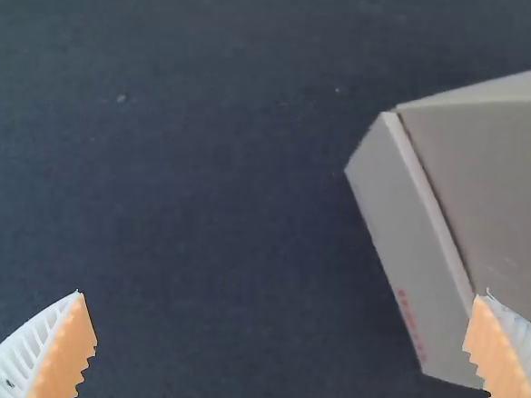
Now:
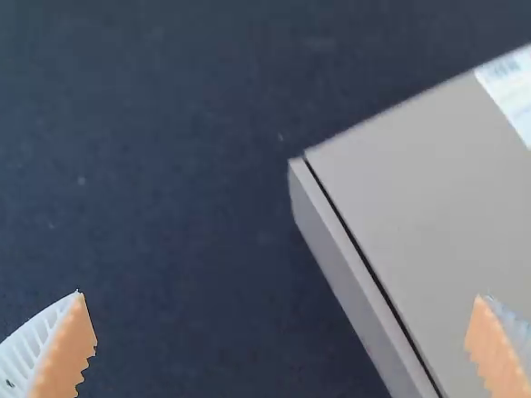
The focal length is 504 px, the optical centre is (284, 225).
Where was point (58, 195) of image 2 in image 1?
[93, 109]
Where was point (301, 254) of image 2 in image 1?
[346, 206]
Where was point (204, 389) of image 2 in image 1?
[230, 332]
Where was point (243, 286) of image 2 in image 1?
[285, 229]
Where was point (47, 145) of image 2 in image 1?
[87, 57]
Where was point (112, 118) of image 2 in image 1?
[163, 39]
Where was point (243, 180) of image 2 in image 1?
[297, 122]
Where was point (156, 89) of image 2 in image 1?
[215, 18]
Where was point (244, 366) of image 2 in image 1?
[275, 312]
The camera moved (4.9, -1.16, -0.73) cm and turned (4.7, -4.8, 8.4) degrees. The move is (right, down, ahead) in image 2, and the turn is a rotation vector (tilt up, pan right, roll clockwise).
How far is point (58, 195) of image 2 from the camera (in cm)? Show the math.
In image 1: (93, 109)
Lens distortion: too large to triangulate
Depth ≈ 30.1 cm
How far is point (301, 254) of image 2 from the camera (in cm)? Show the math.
In image 1: (346, 206)
Lens distortion: small
With the camera's turn undone = (346, 206) rotated by (-4.7, 4.8, -8.4) degrees = (389, 235)
Shift in x = 389 - 301 = 88 px
Pixels from centre = 389 - 284 = 105 px
Depth = (focal length * move right - pixels from centre * move ahead) / shift = (504 * 4.9 - 105 * (-0.73)) / 88 = (2469.6 - (-76.65)) / 88 = 2546.25 / 88 = 28.9 cm
